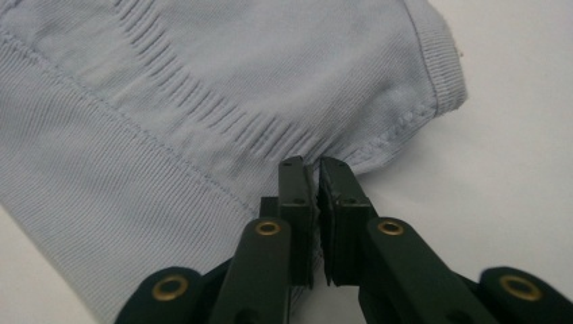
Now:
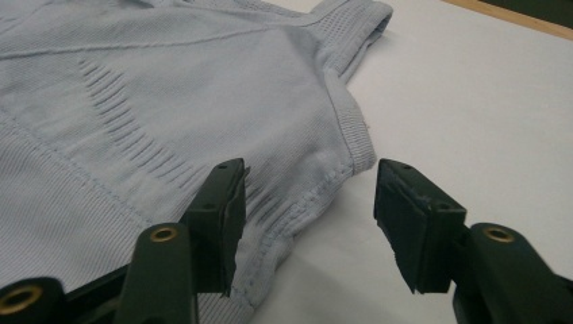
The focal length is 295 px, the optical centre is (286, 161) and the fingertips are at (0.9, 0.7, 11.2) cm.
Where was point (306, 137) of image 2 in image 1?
[378, 72]
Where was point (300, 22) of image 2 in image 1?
out of view
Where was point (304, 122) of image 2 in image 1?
[376, 51]
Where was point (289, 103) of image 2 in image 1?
[355, 24]
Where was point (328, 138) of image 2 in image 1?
[406, 71]
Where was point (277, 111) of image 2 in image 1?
[340, 36]
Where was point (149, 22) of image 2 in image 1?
out of view
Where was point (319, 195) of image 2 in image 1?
[390, 141]
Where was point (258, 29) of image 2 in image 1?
out of view
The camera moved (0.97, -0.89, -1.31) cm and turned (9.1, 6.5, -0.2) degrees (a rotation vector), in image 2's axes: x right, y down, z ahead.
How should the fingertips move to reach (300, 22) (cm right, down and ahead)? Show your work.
Same point in image 1: out of view, so can't triangulate
Depth: about 24.0 cm
Right of the camera = (x - centre x) * depth / focal length = (300 - 286) * 24.0 / 295 = 1.1 cm
Down from the camera = (y - centre y) * depth / focal length = (22 - 161) * 24.0 / 295 = -11.3 cm
From the fingertips = (right, down, depth) - fingertips = (1.1, -11.3, 24.0) - (0.9, 0.7, 11.2) = (0.2, -12.0, 12.8) cm
Between the fingers? no
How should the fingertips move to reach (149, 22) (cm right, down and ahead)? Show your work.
Same point in image 1: out of view, so can't triangulate
Depth: about 22.4 cm
Right of the camera: about -10.5 cm
Down from the camera: about -10.7 cm
From the fingertips = (right, down, depth) - fingertips = (-10.5, -10.7, 22.4) - (0.9, 0.7, 11.2) = (-11.4, -11.4, 11.2) cm
Between the fingers? no
